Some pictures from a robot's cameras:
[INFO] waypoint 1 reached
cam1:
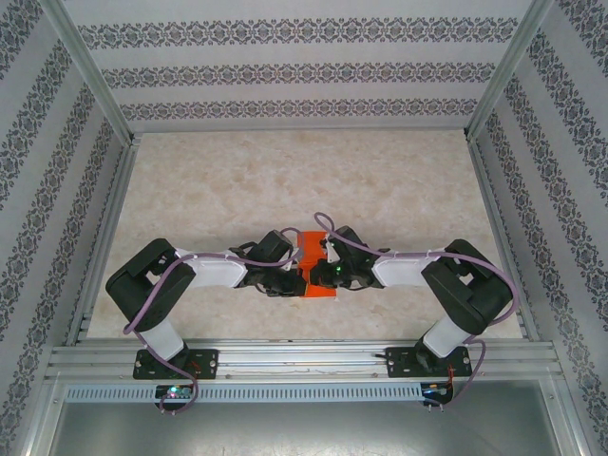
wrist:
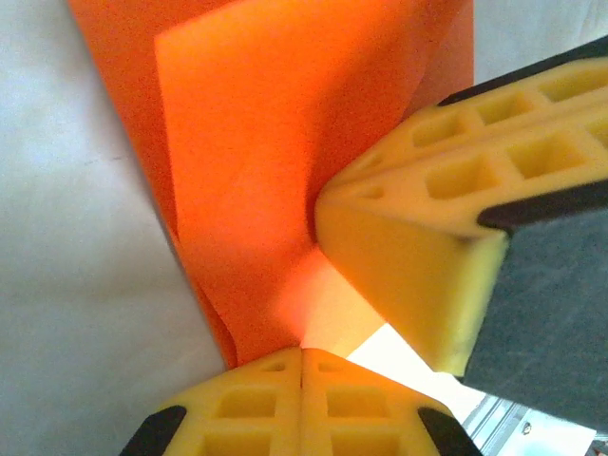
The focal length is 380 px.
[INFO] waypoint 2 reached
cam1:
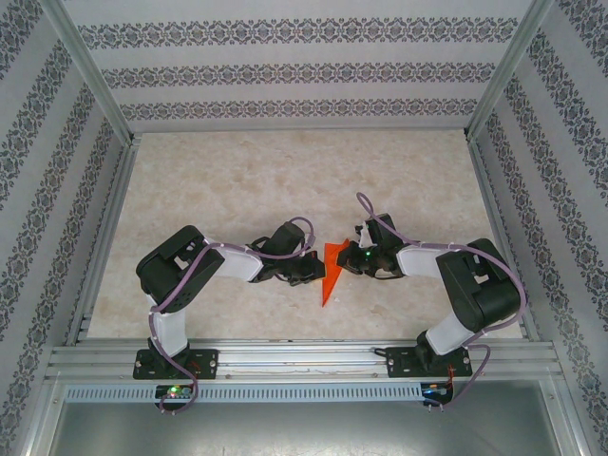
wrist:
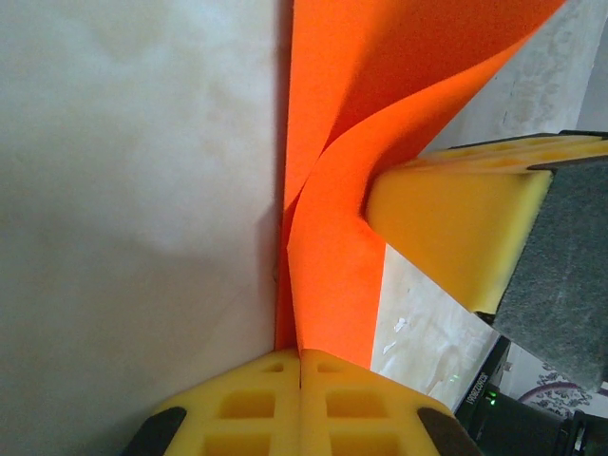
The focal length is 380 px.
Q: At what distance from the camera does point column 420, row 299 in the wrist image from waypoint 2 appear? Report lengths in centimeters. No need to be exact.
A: 16 cm
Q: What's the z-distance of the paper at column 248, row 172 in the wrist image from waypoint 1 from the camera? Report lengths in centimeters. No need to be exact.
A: 7 cm
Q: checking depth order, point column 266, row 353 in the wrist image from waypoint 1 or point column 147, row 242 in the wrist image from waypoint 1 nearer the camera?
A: Point column 147, row 242 in the wrist image from waypoint 1
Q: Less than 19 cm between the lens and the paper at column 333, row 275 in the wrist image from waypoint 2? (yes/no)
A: Yes
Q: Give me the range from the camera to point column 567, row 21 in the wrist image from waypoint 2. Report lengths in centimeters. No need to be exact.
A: 24 cm
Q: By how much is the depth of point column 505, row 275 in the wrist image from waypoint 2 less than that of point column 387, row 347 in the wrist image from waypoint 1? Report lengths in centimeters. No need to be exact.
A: 4 cm
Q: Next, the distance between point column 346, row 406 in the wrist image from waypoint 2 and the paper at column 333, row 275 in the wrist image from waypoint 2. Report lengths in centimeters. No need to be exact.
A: 3 cm
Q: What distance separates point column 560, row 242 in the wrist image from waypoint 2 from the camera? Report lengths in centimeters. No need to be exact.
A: 8 cm
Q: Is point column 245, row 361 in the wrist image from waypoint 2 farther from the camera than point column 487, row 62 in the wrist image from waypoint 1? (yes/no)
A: No
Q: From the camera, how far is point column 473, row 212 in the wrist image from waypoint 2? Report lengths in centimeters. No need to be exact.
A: 8 cm
